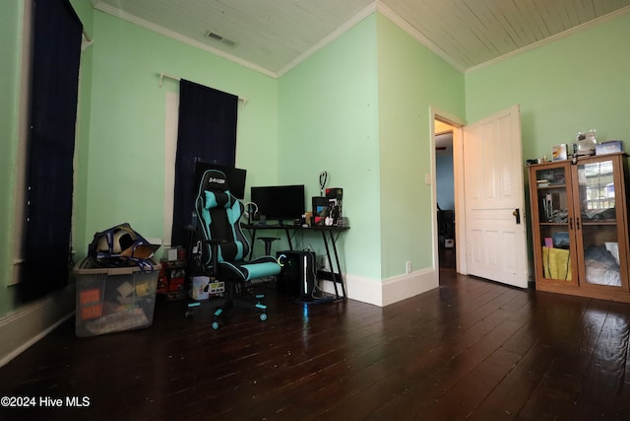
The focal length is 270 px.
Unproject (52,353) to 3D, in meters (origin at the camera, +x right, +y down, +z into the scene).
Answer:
(-1.62, 0.88, 1.67)

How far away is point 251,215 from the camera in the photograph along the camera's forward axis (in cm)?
361

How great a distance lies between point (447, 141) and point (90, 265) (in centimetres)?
756

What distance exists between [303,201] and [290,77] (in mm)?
1903

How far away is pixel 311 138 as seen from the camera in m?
3.54

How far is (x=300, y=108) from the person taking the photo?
372 centimetres

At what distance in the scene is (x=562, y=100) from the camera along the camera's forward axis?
3357mm

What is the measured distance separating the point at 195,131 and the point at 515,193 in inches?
157

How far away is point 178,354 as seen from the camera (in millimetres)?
1662

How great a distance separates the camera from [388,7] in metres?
2.86

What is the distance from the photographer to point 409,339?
1.87 meters

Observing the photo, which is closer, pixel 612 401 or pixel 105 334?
pixel 612 401

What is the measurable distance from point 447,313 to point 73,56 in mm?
3857

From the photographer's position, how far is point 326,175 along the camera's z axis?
330cm

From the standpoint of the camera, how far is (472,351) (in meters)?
1.68

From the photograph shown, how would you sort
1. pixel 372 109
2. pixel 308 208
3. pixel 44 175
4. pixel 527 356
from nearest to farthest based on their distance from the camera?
pixel 527 356 < pixel 44 175 < pixel 372 109 < pixel 308 208

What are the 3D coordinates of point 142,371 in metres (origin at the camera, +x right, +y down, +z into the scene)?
(-0.94, 0.87, 1.47)

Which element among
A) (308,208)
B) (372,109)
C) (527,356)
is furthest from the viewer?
(308,208)

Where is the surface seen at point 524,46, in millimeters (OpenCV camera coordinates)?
(2778, -2170, 3594)

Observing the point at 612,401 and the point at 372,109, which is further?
the point at 372,109

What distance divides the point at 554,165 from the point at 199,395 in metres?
4.01

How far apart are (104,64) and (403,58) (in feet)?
10.5

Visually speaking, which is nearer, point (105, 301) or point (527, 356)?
point (527, 356)
